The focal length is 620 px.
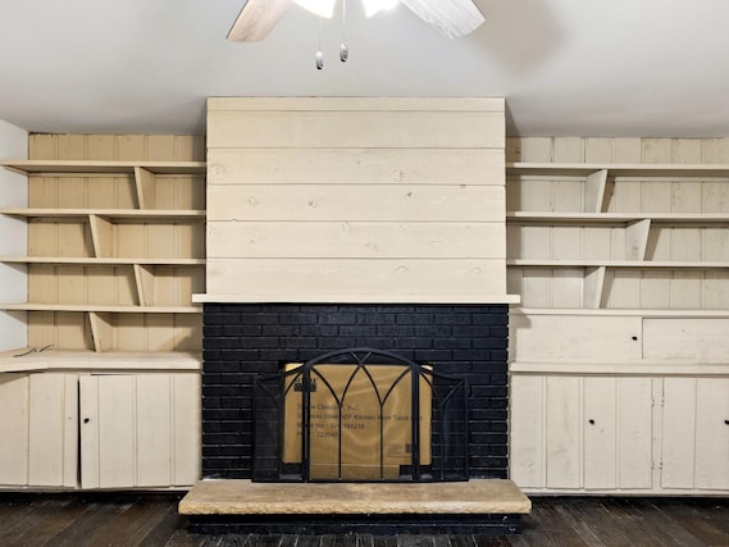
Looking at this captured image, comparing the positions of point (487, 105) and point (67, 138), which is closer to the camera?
point (487, 105)

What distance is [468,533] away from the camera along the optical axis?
309 cm

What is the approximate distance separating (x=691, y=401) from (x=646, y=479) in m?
0.52

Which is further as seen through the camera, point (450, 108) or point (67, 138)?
point (67, 138)

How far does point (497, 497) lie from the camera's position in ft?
10.1

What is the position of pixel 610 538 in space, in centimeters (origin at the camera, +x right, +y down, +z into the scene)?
(123, 132, 308)

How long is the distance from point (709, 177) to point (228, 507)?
3.61 metres

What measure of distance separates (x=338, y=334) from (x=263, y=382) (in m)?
0.48

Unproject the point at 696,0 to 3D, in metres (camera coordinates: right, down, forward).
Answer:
(1.19, -0.97, 2.21)

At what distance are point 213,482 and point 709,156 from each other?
371 cm

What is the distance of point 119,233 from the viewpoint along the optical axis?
4.12 metres

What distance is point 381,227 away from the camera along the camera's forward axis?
3.31 metres

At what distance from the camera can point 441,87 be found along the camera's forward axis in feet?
10.4

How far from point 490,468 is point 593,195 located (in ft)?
6.06

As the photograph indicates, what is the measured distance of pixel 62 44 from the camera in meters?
2.62

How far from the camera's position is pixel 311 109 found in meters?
3.34

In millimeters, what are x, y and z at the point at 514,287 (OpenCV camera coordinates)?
(988, 93, 4068)

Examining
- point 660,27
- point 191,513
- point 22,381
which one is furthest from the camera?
point 22,381

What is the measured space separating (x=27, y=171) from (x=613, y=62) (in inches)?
141

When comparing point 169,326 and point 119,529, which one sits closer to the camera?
point 119,529

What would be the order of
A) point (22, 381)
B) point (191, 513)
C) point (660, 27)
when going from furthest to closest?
point (22, 381) → point (191, 513) → point (660, 27)

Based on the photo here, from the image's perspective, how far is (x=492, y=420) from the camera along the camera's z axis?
10.9 feet

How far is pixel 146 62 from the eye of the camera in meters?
2.81
